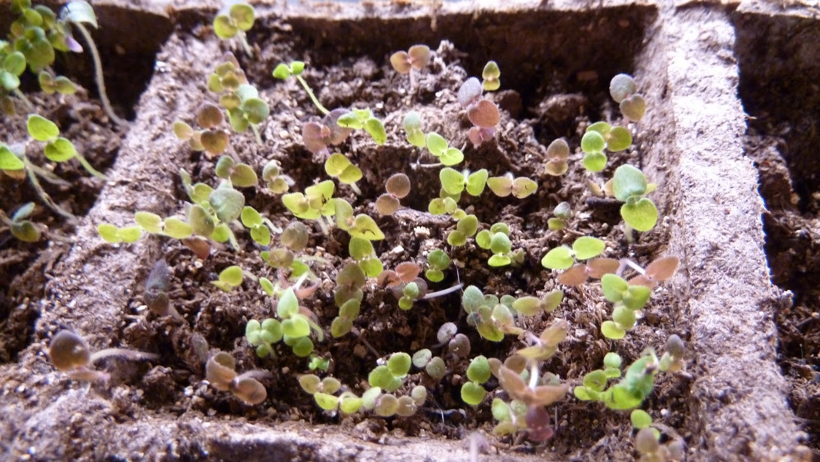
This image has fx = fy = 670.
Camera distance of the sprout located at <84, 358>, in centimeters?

Approx. 5.2 cm

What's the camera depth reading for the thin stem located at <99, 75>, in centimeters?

Approx. 7.4 cm

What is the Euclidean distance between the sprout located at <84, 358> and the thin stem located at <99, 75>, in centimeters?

Approx. 3.6 cm

